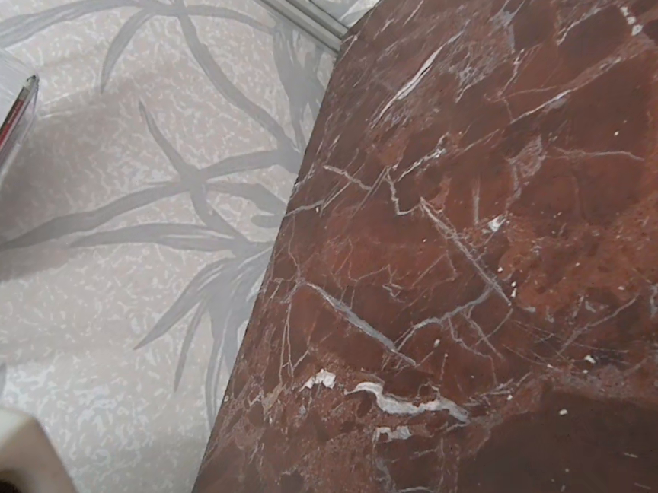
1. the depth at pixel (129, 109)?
65.6 cm
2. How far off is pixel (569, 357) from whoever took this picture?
25.7 cm
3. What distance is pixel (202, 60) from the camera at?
71.7 cm
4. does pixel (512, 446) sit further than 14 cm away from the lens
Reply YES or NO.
YES
